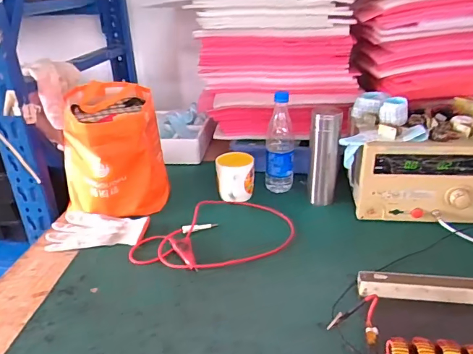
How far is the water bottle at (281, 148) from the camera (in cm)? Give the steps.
Opposite edges: (281, 90), (278, 193)
Physical size ≈ 23.1 cm
Size in the image = √((281 − 278)² + (193 − 90)²) = 103 px
Focal length ≈ 400 px
Depth = focal length × physical size ÷ size in the image = 400 × 23.1 ÷ 103 = 89.7 cm
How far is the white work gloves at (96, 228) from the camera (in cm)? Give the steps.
Opposite edges: (46, 232), (145, 224)
Physical size ≈ 19.4 cm
Size in the image = √((145 − 46)² + (232 − 224)²) = 99 px
Depth = focal length × physical size ÷ size in the image = 400 × 19.4 ÷ 99 = 78.4 cm
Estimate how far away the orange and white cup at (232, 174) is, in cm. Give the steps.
Opposite edges: (234, 151), (234, 202)
Physical size ≈ 11.1 cm
Size in the image = 202 − 151 = 51 px
Depth = focal length × physical size ÷ size in the image = 400 × 11.1 ÷ 51 = 87.1 cm
